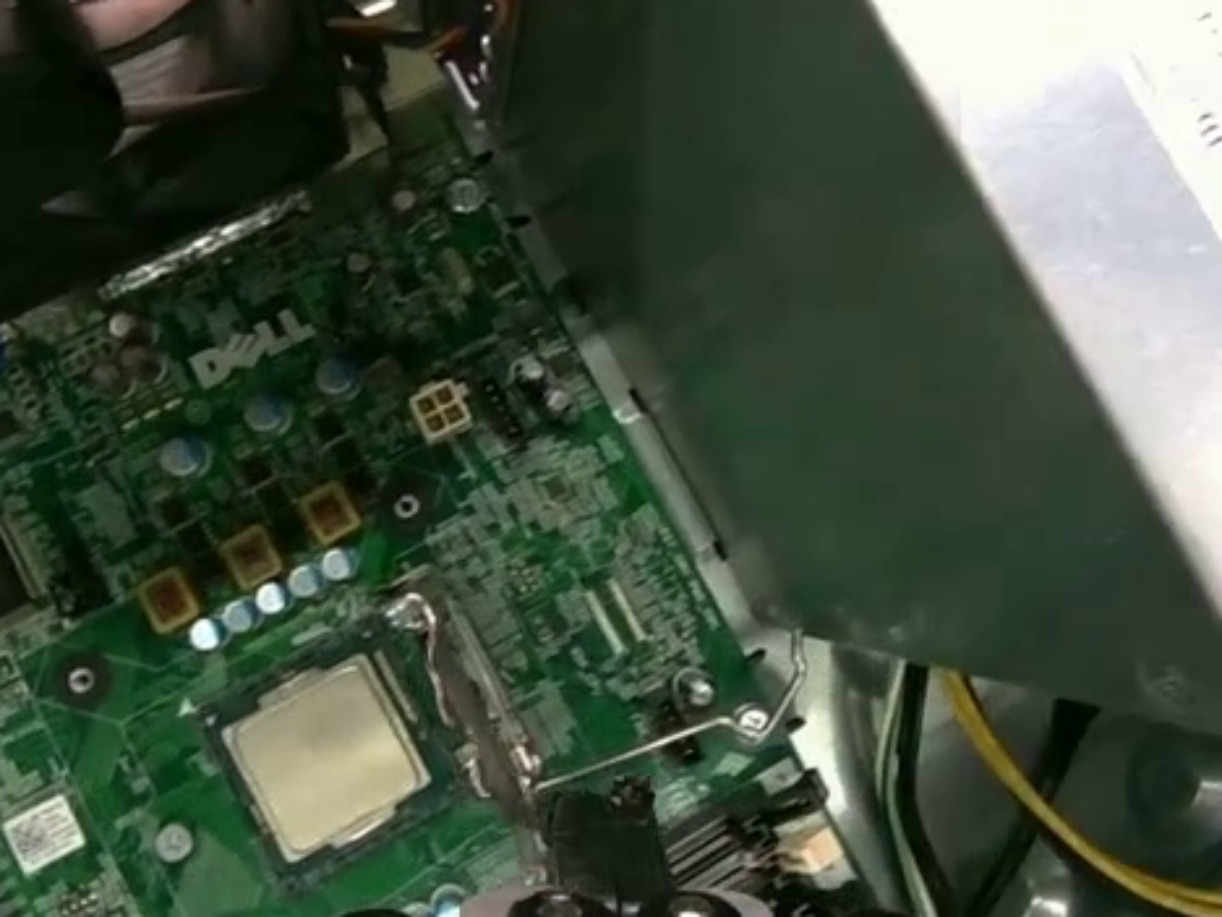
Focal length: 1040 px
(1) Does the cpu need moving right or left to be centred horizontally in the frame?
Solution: Right
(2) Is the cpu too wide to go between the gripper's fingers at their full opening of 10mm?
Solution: Yes
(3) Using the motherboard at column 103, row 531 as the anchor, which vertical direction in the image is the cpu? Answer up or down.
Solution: Down
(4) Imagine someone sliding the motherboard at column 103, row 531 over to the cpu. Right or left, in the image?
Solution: Right
